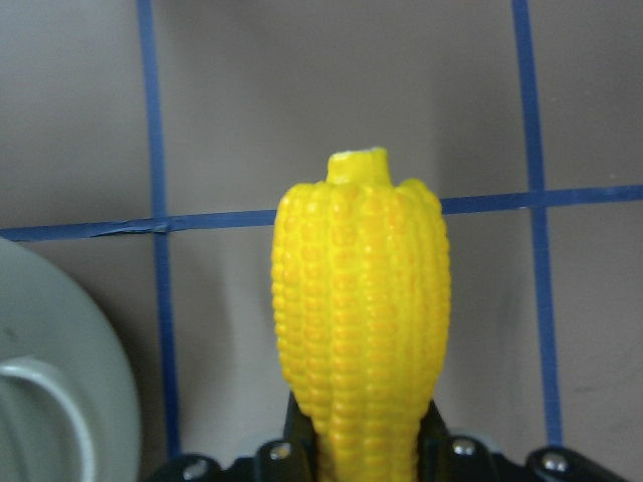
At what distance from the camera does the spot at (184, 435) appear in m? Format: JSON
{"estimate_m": 0.306}

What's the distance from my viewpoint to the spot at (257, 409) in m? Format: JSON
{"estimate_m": 0.302}

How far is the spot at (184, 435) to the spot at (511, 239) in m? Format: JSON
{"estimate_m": 0.245}

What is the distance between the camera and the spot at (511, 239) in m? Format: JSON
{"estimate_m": 0.288}

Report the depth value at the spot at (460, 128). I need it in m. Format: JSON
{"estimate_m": 0.291}

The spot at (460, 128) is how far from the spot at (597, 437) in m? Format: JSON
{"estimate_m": 0.208}

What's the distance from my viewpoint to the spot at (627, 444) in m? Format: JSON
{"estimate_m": 0.282}

